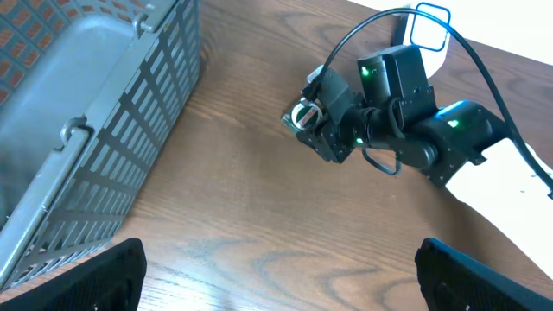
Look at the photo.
(1) Need the farther of point (x=24, y=149) and point (x=433, y=221) from the camera.
Solution: point (x=433, y=221)
(2) What's the depth to point (x=453, y=237)?
Solution: ~509mm
(3) Could you estimate how far point (x=207, y=212) is from the camera?
Solution: ~463mm
(4) Point (x=422, y=280) further away than point (x=65, y=227)? Reply YES or NO.
Solution: NO
(5) Report the point-to-point distance between point (x=207, y=212) and point (x=422, y=280).
Solution: ~409mm
(6) What distance is there between point (x=453, y=237) and point (x=366, y=63)?
Solution: ~379mm
(7) Give me the range from the camera to point (x=366, y=63).
Solution: ~335mm
